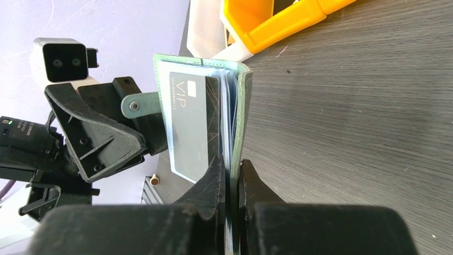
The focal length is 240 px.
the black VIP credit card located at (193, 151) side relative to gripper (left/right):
Left.
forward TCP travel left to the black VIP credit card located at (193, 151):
0.5 inches.
